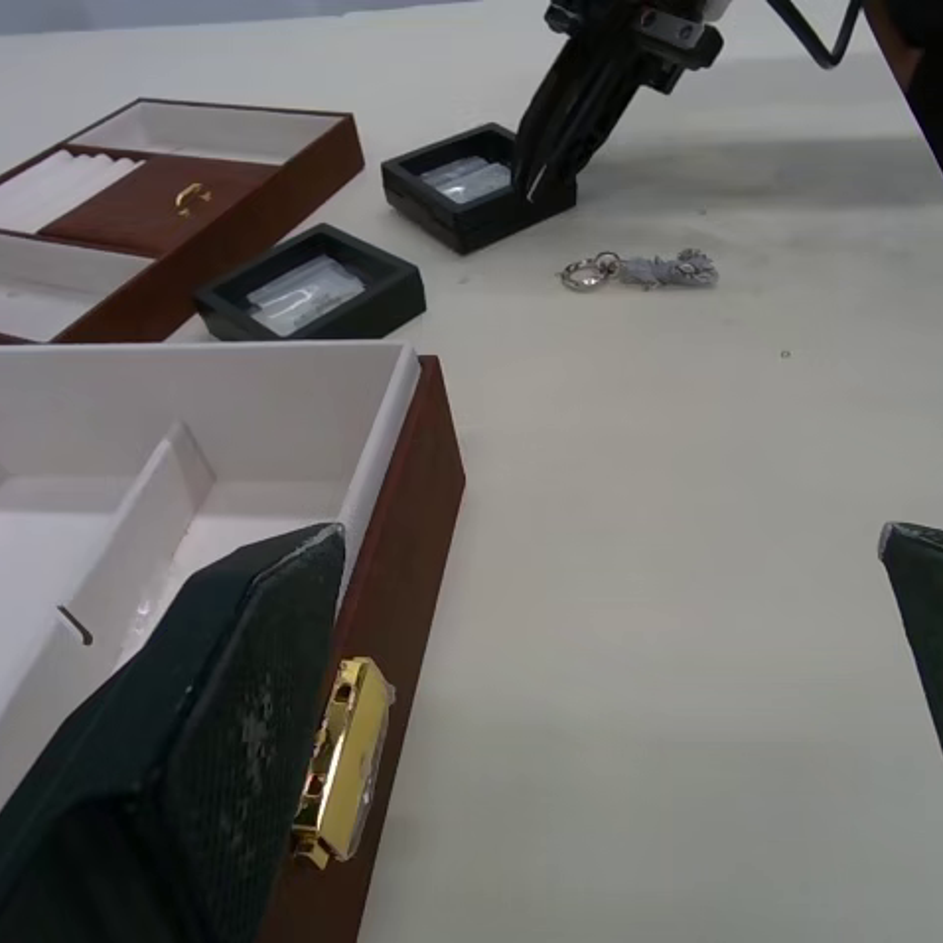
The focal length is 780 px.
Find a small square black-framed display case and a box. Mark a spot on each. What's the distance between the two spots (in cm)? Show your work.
Small square black-framed display case: at (391, 300), depth: about 31.2 cm
Box: at (87, 245), depth: about 33.2 cm
Offset in the image plane: about 13.9 cm
Depth offset = 33.2 - 31.2 = 2.0 cm
Straight-line distance = sqrt(offset in the image plane^2 + depth offset^2) = sqrt(13.9^2 + 2.0^2) = 14.0 cm
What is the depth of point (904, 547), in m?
0.10
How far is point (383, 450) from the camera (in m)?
0.19
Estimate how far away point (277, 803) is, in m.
0.08
